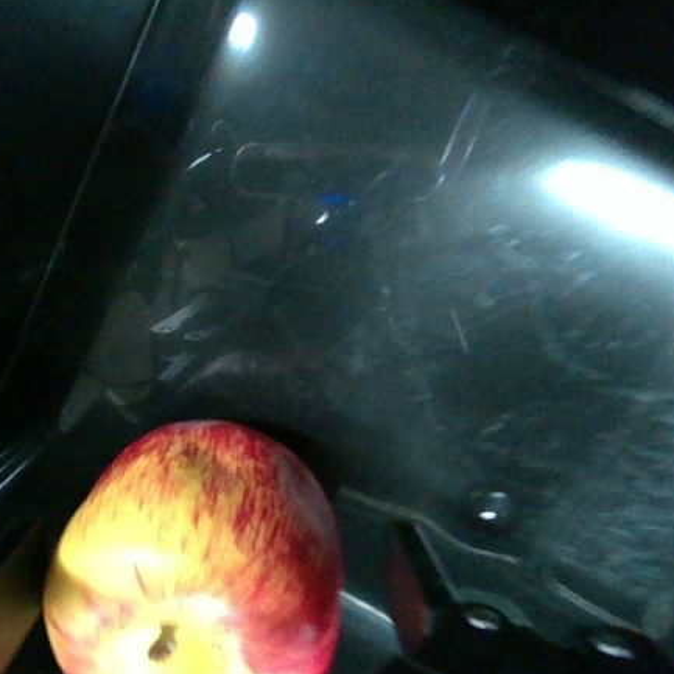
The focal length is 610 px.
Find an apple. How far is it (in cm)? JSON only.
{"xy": [195, 572], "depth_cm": 11.6}
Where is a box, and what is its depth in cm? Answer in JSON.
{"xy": [621, 207], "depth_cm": 15.2}
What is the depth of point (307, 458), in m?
0.18
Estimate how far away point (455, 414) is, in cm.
17.2
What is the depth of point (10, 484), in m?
0.20
